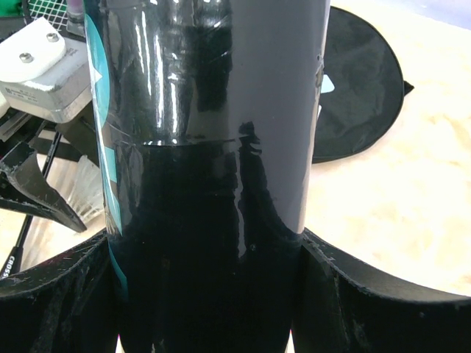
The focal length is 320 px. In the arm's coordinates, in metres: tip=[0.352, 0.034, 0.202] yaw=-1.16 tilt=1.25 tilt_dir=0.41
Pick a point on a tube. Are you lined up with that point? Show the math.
Tube: at (206, 65)
Where the gripper would land if it went straight down: (208, 222)
Offset right in the picture ~ -0.001 m
Offset up in the picture ~ 0.010 m
Picture right, in the arm's axes = (cos(yaw), sin(yaw)) = (cos(-1.16), sin(-1.16)) = (0.399, -0.917)
Picture up, in the arm's axes = (-sin(yaw), cos(yaw)) = (0.917, 0.399)
Move = offset right * picture right + offset up * picture up = -0.001 * (0.399, -0.917) + 0.010 * (0.917, 0.399) = (0.009, 0.005) m
Target = tip + move = (0.352, 0.034) + (0.009, 0.005) = (0.361, 0.039) m
Length of the move = sqrt(0.009**2 + 0.005**2) = 0.010 m
Lined up (within 0.02 m)? 0.010 < 0.02, so yes
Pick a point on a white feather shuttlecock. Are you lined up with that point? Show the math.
White feather shuttlecock: at (85, 200)
Where the gripper would land if it went straight down: (208, 222)
Offset right in the picture ~ -0.135 m
Offset up in the picture ~ 0.071 m
Picture right, in the arm's axes = (cos(yaw), sin(yaw)) = (cos(-1.16), sin(-1.16)) = (0.399, -0.917)
Picture up, in the arm's axes = (-sin(yaw), cos(yaw)) = (0.917, 0.399)
Move = offset right * picture right + offset up * picture up = -0.135 * (0.399, -0.917) + 0.071 * (0.917, 0.399) = (0.011, 0.152) m
Target = tip + move = (0.352, 0.034) + (0.011, 0.152) = (0.363, 0.186) m
Length of the move = sqrt(0.011**2 + 0.152**2) = 0.152 m
Lined up (within 0.02 m)? 0.152 >= 0.02, so no
